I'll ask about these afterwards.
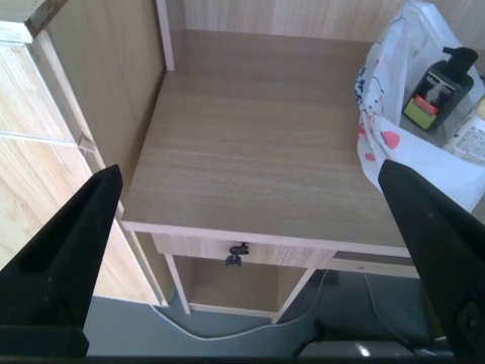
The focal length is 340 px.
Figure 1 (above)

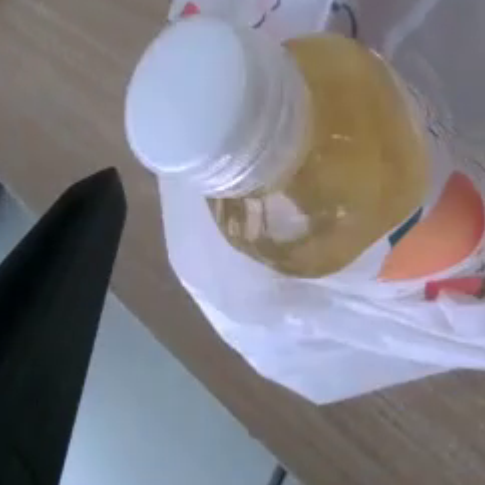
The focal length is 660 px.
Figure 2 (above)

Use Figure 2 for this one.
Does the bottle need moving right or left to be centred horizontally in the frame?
left
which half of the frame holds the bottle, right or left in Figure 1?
right
